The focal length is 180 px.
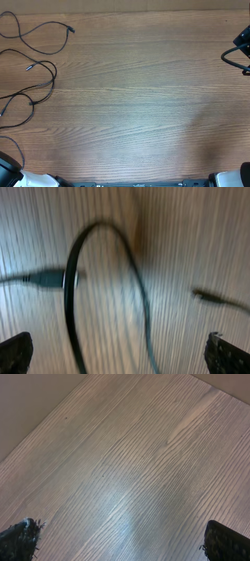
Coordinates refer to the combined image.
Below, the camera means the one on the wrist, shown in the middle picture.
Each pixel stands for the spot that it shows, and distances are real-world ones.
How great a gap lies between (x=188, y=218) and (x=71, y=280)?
119 mm

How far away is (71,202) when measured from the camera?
5.68 inches

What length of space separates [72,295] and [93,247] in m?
0.050

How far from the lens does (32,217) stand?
0.145 metres

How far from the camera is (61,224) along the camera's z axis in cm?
14.9

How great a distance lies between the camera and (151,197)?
5.85 inches

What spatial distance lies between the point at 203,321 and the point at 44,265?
169mm

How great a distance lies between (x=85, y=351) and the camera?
18.9 cm

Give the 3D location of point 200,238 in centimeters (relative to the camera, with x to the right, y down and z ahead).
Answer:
(6.8, -3.9, 16.3)

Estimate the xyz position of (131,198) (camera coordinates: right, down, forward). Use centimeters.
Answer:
(0.5, -6.9, 14.7)

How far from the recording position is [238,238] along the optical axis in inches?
6.54

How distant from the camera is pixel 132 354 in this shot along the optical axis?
0.195m

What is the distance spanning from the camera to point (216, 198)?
0.154 meters

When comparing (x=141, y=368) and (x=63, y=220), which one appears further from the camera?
(x=141, y=368)

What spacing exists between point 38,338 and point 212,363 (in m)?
0.161

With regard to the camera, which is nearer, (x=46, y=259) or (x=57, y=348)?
(x=46, y=259)

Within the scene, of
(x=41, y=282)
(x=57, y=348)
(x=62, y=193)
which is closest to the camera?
(x=62, y=193)
